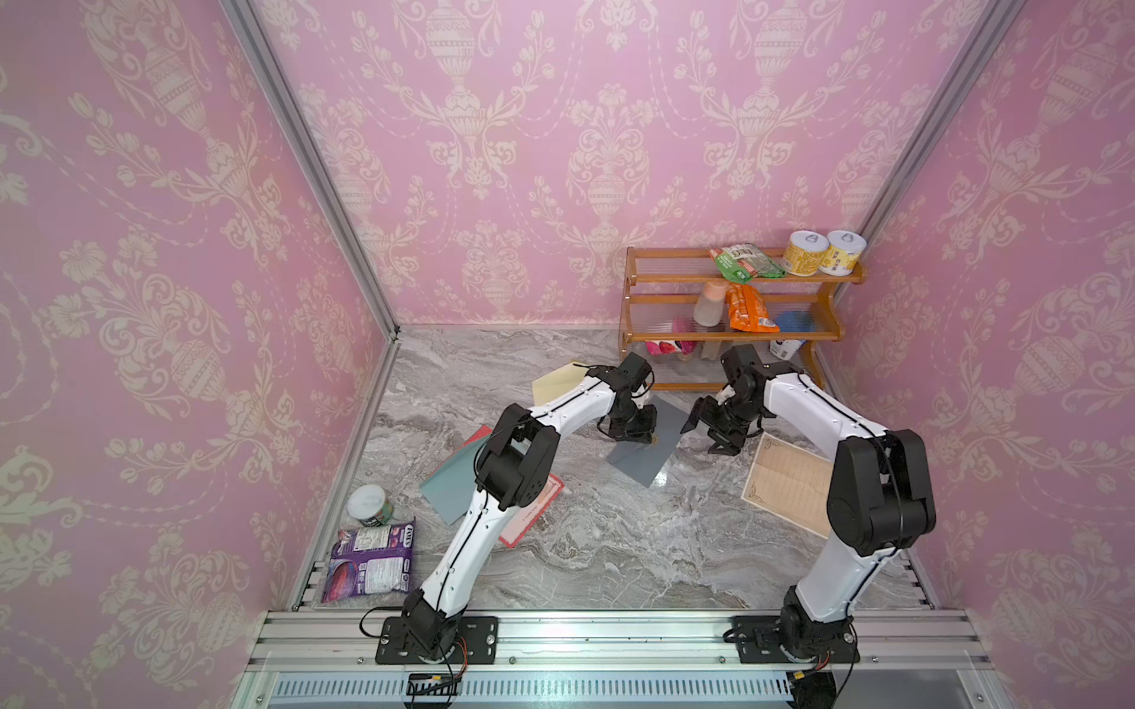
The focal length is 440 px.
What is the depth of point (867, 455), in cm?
48.8
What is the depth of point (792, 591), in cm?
67.7
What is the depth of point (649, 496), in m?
0.92
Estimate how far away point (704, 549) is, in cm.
85.3
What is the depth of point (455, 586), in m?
0.64
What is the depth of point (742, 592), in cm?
80.6
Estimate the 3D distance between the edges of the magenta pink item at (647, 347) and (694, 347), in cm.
11.6
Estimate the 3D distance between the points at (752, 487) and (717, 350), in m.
0.34
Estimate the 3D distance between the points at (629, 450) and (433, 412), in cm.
47.6
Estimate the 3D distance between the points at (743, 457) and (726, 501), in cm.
11.5
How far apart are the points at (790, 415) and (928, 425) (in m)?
0.45
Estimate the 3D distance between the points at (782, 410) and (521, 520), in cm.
53.7
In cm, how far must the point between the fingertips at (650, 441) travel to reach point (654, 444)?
1.2
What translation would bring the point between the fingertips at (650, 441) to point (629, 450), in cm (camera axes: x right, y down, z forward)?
-5.0, 1.8, -1.1
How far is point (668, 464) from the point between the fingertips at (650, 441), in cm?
6.4
